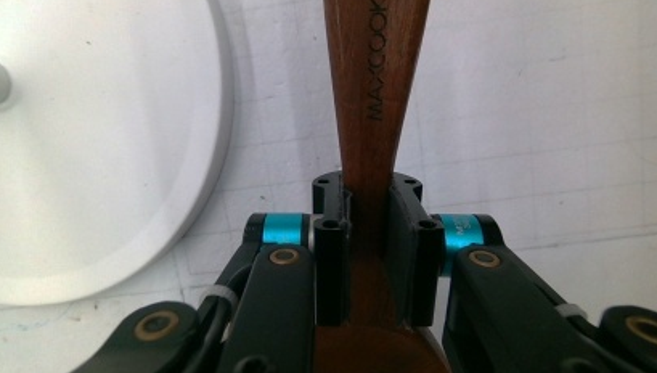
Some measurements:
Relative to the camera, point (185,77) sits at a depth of 15cm.
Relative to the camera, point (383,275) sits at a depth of 10cm.
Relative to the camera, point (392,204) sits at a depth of 9cm.
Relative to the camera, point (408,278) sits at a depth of 8cm.
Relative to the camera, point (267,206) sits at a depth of 16cm.
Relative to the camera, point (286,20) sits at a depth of 15cm.
